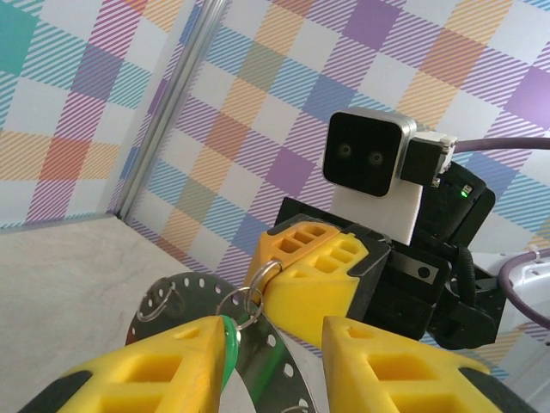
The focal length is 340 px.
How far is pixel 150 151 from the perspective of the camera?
2.734 ft

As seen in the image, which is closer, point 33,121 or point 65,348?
point 65,348

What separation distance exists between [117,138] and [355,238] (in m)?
0.715

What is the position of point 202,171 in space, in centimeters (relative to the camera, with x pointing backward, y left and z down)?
(-83.0, 16.6, -8.8)

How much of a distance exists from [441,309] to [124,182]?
78.8cm

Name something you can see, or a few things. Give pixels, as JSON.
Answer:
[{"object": "keyring", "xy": [150, 317]}, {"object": "green key tag", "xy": [228, 340]}]

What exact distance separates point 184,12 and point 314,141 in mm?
401

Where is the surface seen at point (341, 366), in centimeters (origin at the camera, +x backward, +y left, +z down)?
(-7.0, -1.5, 3.3)

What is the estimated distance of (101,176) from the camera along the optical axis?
30.22 inches

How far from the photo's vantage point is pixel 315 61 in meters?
0.733

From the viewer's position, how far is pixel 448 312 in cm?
25.3

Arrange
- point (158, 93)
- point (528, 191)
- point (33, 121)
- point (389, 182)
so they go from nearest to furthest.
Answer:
1. point (389, 182)
2. point (33, 121)
3. point (528, 191)
4. point (158, 93)

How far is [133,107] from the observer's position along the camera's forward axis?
2.450ft

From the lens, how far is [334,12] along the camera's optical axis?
71.3 centimetres

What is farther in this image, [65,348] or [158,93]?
[158,93]

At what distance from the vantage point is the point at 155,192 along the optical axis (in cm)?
86.9

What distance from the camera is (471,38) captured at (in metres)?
0.646

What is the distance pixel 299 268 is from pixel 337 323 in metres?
0.053
